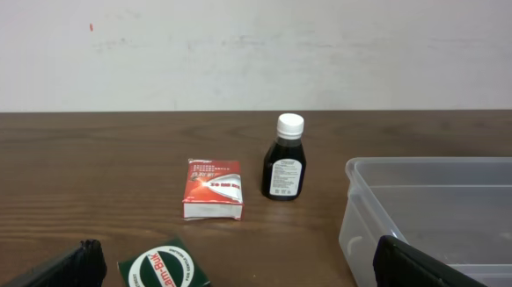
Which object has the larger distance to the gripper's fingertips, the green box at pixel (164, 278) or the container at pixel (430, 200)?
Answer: The container
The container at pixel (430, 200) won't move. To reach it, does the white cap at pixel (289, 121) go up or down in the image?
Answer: Down
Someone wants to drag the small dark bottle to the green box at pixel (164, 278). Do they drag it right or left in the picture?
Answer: Left
